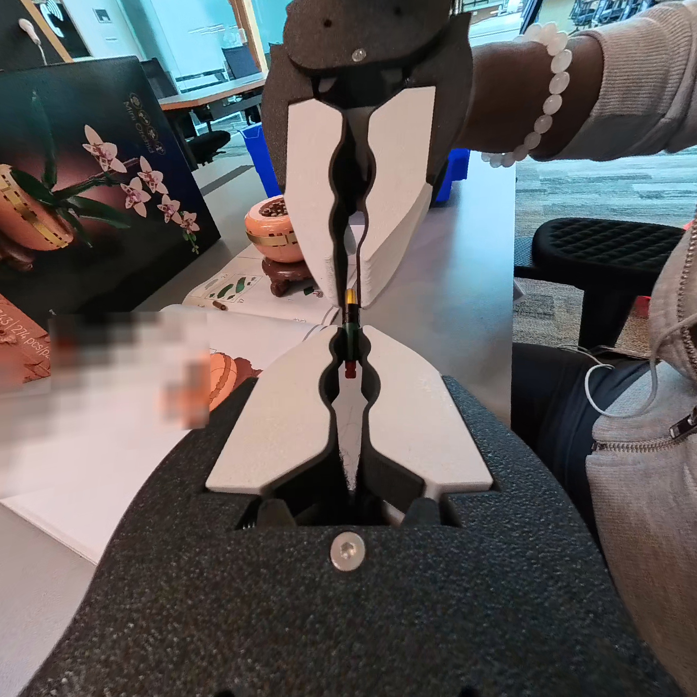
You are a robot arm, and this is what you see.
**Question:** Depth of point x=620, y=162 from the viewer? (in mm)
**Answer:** 2115 millimetres

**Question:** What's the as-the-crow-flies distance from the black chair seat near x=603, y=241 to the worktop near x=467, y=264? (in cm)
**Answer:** 20.3 centimetres

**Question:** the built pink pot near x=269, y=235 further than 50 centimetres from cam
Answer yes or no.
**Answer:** no

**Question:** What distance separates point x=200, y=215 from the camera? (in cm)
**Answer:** 38.9 centimetres

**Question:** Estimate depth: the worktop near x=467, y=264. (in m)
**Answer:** 0.296 metres

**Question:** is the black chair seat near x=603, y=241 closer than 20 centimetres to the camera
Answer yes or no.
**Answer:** no

